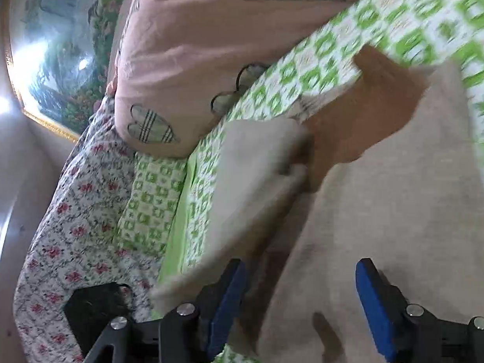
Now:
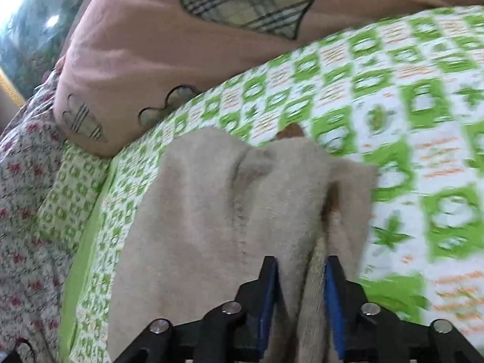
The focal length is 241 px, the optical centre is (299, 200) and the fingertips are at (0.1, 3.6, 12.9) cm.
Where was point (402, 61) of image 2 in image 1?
out of view
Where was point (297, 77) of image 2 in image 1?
[361, 25]
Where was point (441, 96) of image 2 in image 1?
out of view
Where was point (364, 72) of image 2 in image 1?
[419, 4]
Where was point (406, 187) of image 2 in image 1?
out of view
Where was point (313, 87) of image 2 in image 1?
[381, 27]
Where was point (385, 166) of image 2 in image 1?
[466, 61]
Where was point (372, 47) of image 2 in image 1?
out of view
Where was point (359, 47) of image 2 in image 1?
out of view
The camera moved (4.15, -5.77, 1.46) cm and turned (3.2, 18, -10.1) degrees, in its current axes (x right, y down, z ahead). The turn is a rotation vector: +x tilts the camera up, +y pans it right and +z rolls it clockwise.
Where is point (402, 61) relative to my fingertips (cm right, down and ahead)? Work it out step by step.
Same point in image 1: out of view, so can't triangulate
Depth by eye ≈ 19.2 cm
Right of the camera ≈ 10.1 cm
Down from the camera ≈ -13.6 cm
From the fingertips = (right, down, depth) − fingertips = (10.1, -13.6, 19.2) − (0.1, 3.6, 12.9) = (10.0, -17.2, 6.3) cm
Would the fingertips close on that exact spot? no
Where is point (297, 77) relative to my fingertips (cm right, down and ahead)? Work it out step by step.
Same point in image 1: (361, 25)
Lens distortion: too large to triangulate
Depth by eye ≈ 27.6 cm
Right of the camera ≈ -0.4 cm
Down from the camera ≈ -15.6 cm
From the fingertips = (right, down, depth) − fingertips = (-0.4, -15.6, 27.6) − (0.1, 3.6, 12.9) = (-0.5, -19.2, 14.7) cm
Would the fingertips close on that exact spot? no
